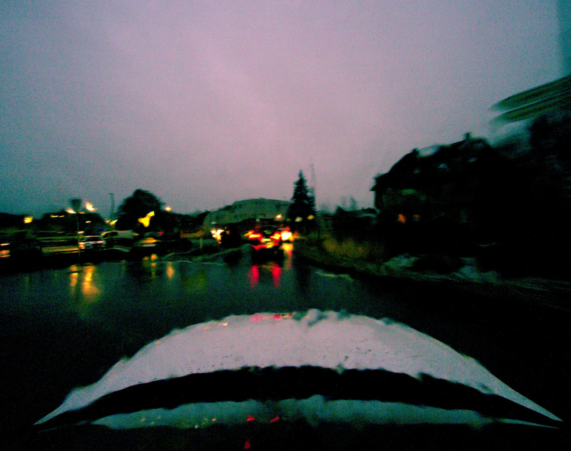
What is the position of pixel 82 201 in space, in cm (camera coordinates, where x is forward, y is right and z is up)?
(1525, -1304, 151)

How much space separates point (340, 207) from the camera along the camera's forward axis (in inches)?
1017

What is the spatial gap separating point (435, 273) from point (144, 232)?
63.9 meters

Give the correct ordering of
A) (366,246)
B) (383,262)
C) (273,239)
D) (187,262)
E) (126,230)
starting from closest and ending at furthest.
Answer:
1. (383,262)
2. (366,246)
3. (187,262)
4. (273,239)
5. (126,230)

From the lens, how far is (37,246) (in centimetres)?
1468

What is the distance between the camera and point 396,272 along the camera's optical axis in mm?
6578

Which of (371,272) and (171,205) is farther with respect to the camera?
(171,205)

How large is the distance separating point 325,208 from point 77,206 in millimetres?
22254

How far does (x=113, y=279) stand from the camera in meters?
7.67

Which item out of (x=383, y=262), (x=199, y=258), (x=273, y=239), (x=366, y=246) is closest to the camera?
(x=383, y=262)

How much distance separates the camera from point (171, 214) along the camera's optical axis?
1318cm

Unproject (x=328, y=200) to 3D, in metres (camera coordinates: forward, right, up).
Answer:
(28.52, 5.32, 3.07)

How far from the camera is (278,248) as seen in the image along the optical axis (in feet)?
44.1

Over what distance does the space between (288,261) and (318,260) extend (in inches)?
584

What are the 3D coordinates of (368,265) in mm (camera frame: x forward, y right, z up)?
(7891, 2819, -1326)

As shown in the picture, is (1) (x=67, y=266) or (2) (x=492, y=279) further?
(1) (x=67, y=266)

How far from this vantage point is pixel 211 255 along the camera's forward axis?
13706 millimetres

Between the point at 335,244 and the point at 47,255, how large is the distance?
1668 cm

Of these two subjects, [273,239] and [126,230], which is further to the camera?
[126,230]

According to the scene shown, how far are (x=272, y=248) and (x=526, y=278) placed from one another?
10169 mm

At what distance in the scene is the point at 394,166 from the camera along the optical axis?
9358mm

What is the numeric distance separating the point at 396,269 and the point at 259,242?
317 inches

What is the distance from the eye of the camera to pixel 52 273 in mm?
13641
